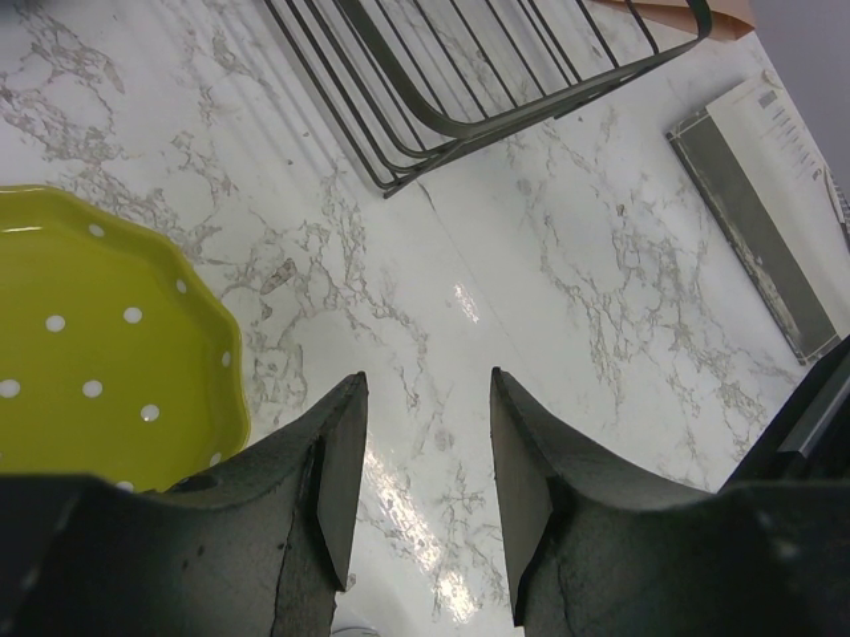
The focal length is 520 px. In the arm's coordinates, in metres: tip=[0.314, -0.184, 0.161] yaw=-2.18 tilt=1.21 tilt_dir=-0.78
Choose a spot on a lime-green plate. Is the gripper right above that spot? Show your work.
Lime-green plate: at (122, 381)
Going straight down, the gripper lands at: (317, 429)
Gap right in the picture ≈ -0.094 m
Gap up in the picture ≈ 0.017 m
Picture right, in the arm's axes = (cos(yaw), sin(yaw)) = (cos(-2.18), sin(-2.18)) = (-0.572, -0.820)
Picture up, in the arm's axes = (-sin(yaw), cos(yaw)) = (0.820, -0.572)
Move = gap right * picture right + gap up * picture up = -0.094 * (-0.572, -0.820) + 0.017 * (0.820, -0.572) = (0.068, 0.067) m
Target = tip + move = (0.314, -0.184) + (0.068, 0.067) = (0.382, -0.117) m
Length of the move = sqrt(0.068^2 + 0.067^2) = 0.095 m
Lined up (within 0.02 m)? 0.095 >= 0.02, so no
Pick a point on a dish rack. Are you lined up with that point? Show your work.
Dish rack: at (465, 53)
Going straight down, the gripper lands at: (317, 429)
Gap right in the picture ≈ 0.092 m
Gap up in the picture ≈ 0.279 m
Picture right, in the arm's axes = (cos(yaw), sin(yaw)) = (cos(-2.18), sin(-2.18)) = (-0.572, -0.820)
Picture up, in the arm's axes = (-sin(yaw), cos(yaw)) = (0.820, -0.572)
Move = gap right * picture right + gap up * picture up = 0.092 * (-0.572, -0.820) + 0.279 * (0.820, -0.572) = (0.176, -0.235) m
Target = tip + move = (0.314, -0.184) + (0.176, -0.235) = (0.490, -0.419) m
Length of the move = sqrt(0.176^2 + (-0.235)^2) = 0.294 m
Lined up (within 0.02 m)? 0.294 >= 0.02, so no
